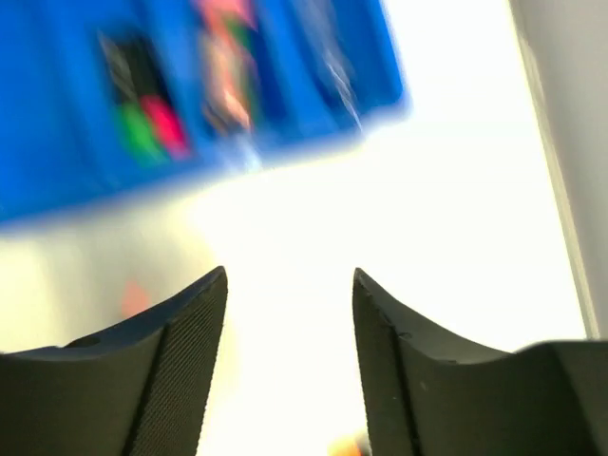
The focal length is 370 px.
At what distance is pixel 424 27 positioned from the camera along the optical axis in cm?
39.9

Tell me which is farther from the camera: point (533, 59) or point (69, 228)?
point (533, 59)

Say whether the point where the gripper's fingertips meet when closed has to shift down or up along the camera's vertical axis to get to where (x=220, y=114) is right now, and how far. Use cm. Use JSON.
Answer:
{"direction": "up", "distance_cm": 11.3}

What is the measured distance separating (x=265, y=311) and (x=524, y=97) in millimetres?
382

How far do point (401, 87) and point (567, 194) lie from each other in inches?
11.43

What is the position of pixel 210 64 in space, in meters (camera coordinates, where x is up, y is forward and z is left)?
(0.138, 0.301, 0.076)

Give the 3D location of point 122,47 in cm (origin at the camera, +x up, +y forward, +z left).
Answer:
(15.2, 30.1, 14.9)

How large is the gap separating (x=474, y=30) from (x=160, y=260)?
41.6 centimetres

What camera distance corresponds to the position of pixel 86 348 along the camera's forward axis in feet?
0.23

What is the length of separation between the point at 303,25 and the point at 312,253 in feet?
0.68

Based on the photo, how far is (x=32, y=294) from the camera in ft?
0.99

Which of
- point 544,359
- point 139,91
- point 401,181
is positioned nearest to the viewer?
point 544,359

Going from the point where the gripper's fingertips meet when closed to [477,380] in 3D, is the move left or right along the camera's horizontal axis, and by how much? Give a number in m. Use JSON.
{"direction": "right", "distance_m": 0.028}

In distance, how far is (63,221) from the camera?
308mm

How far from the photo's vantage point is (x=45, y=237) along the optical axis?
0.998 feet

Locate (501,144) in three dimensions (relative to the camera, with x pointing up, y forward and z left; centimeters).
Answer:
(10.1, 41.8, -22.3)

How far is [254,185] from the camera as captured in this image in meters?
0.35

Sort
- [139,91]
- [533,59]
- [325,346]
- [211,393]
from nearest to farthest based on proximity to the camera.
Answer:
[139,91], [211,393], [325,346], [533,59]

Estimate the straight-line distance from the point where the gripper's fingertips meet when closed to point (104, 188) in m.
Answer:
0.18

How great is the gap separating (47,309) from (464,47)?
486mm

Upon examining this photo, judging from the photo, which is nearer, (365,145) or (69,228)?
(69,228)

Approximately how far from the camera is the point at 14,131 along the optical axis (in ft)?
0.98

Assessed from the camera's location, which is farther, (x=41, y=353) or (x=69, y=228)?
(x=69, y=228)

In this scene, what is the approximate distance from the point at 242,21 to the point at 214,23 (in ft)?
0.08

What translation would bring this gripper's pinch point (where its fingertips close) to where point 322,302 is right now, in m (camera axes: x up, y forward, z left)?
(-0.050, 0.212, -0.024)

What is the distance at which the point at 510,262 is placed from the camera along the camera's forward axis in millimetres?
418

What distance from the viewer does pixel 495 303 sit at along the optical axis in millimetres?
411
